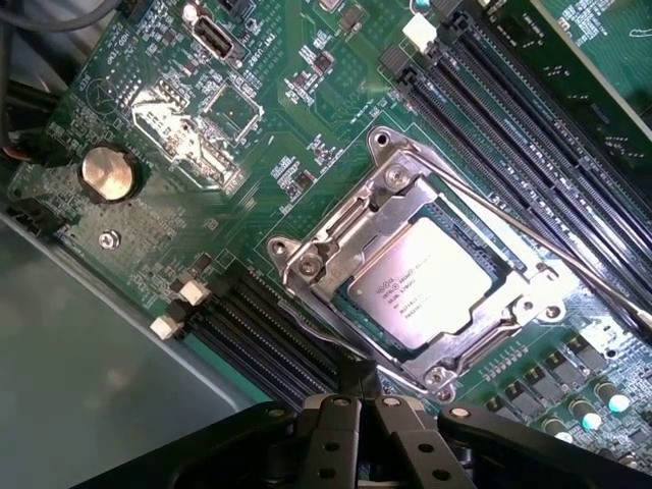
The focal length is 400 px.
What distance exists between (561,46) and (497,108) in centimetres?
3.1

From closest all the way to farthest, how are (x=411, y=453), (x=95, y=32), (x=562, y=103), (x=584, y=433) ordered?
(x=411, y=453) < (x=562, y=103) < (x=95, y=32) < (x=584, y=433)

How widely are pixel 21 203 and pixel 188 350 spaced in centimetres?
8.8

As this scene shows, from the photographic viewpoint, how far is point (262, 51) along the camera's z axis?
13.7 cm

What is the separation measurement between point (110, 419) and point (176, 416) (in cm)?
3.3

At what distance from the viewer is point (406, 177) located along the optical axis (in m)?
0.139

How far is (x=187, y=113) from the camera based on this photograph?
14.6 centimetres

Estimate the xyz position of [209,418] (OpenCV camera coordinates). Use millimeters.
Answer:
(-51, 74, 175)

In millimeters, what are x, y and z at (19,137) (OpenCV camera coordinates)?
(-107, -39, 139)

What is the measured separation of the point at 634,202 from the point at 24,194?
23.1 cm

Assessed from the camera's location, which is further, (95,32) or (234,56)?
(95,32)

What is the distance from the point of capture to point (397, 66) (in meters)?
0.117

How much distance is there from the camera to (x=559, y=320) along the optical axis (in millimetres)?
158

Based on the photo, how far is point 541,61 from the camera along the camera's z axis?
0.118 metres

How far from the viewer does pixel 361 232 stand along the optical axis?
5.79 inches

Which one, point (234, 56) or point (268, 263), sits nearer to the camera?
point (234, 56)

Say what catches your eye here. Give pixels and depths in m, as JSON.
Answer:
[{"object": "coin battery", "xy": [107, 170], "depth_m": 0.150}, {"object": "cpu", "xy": [428, 280], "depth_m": 0.149}]

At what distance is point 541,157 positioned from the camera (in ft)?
0.450
